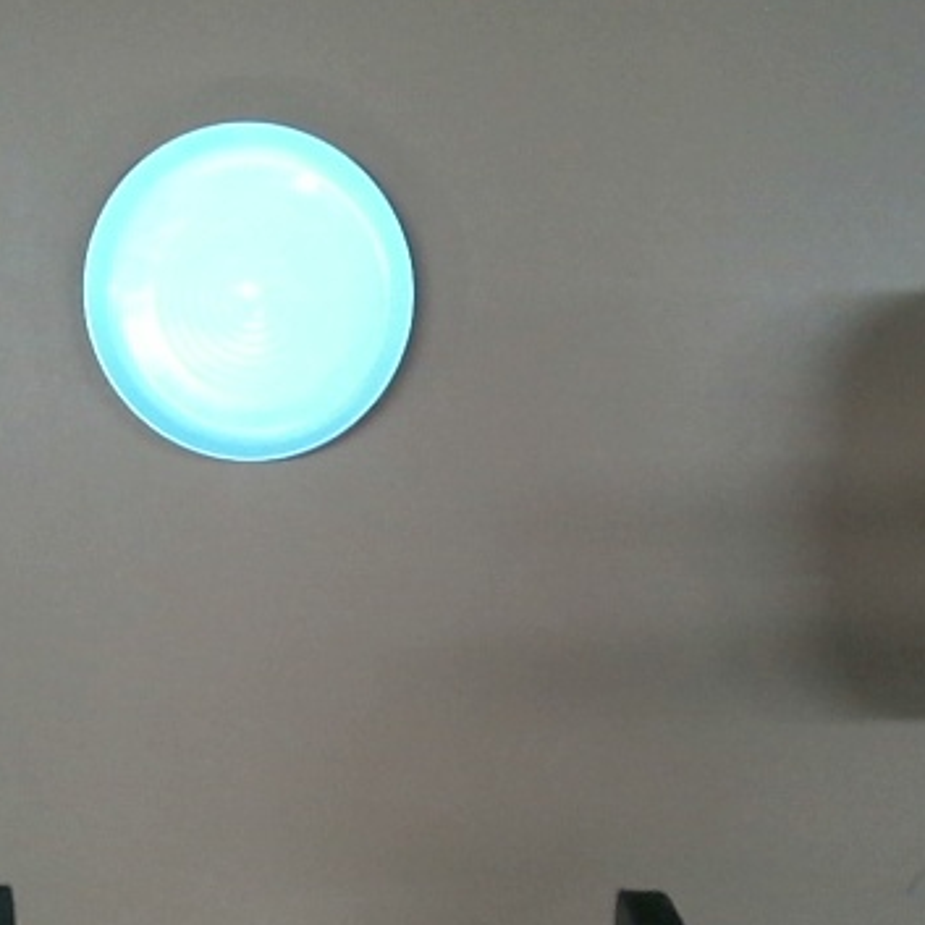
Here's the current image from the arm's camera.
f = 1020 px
How wide must the gripper open to fit around the light blue plate located at (250, 284)? Use millimetres. Use a full sentence.
The span of the light blue plate located at (250, 284) from edge to edge is 186 millimeters.
What's the range from the camera to the light blue plate located at (250, 284)? Use millimetres. Use a full sentence.
The light blue plate located at (250, 284) is at a depth of 584 millimeters.
